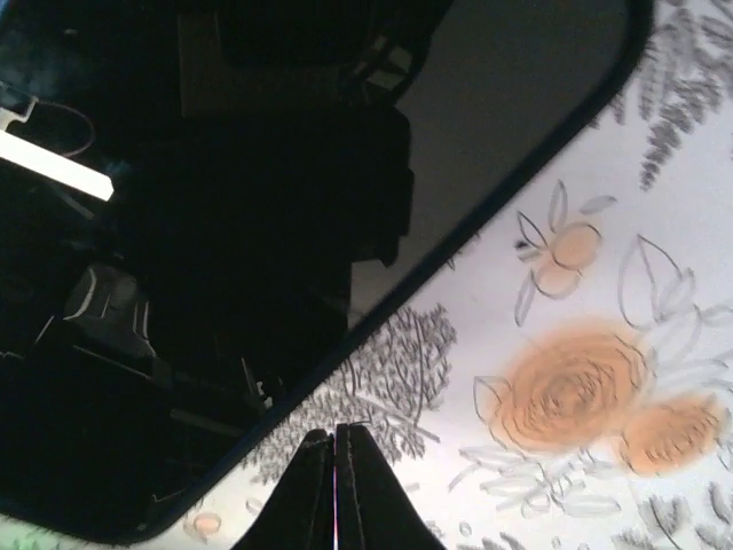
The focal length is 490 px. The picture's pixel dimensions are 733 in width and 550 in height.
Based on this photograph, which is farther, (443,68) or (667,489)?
(667,489)

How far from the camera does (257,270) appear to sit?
9.4 centimetres

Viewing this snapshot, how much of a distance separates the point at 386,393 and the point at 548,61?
0.248ft

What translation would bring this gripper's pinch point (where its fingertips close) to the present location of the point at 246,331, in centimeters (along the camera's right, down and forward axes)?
(-2.0, -2.3, 0.5)

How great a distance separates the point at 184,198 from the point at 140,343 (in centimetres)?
3.2

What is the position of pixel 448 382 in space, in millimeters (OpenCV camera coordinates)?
(19, 25, 118)

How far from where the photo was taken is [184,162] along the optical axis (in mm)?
82

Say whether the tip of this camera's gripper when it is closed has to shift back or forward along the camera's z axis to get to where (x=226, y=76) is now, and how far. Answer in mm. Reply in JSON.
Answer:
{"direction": "back", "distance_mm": 18}

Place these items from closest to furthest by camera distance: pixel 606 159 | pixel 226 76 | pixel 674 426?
pixel 226 76 < pixel 606 159 < pixel 674 426

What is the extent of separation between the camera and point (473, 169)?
9.2cm

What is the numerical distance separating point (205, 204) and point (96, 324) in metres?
0.03

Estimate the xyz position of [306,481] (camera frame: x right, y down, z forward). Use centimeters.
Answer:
(-0.9, 2.9, 6.9)

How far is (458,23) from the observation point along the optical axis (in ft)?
0.26

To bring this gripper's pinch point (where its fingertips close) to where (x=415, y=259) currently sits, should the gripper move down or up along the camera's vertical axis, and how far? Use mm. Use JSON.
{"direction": "up", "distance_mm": 38}

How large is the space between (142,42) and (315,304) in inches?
2.17

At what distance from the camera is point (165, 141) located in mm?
79

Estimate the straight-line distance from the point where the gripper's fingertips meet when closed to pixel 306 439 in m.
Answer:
0.03

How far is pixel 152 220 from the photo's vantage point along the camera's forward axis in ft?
0.28

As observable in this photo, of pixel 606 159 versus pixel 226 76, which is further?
pixel 606 159

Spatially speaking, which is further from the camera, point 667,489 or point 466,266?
point 667,489

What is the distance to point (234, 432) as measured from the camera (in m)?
0.11

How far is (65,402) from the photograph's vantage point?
0.328ft

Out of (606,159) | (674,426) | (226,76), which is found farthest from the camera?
(674,426)

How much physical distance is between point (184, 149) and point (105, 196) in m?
0.02

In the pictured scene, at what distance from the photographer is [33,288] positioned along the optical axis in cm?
8.6

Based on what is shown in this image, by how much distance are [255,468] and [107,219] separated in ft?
0.24

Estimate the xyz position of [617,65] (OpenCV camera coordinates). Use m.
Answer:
(0.043, -0.036, 0.088)
